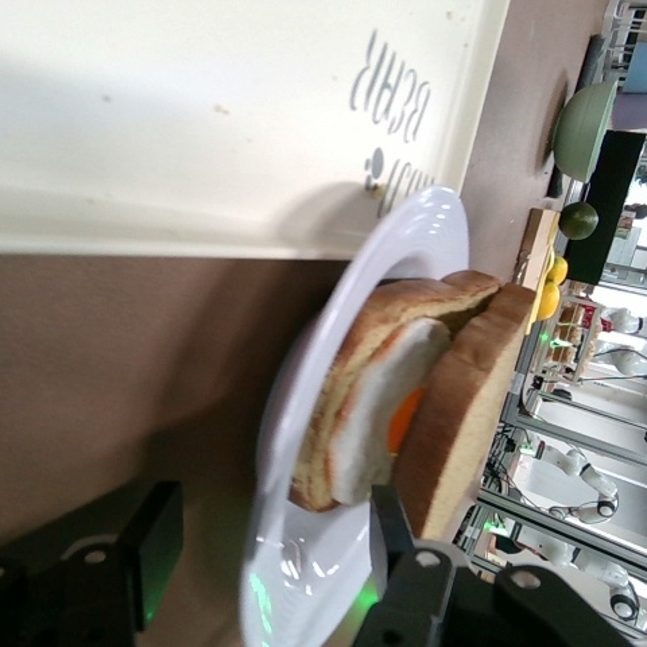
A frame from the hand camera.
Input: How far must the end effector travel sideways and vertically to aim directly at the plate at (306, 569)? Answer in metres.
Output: Correction is 0.009 metres to the right and 0.048 metres down.
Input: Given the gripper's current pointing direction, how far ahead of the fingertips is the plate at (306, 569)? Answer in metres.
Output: Roughly 0.059 metres ahead of the tips.
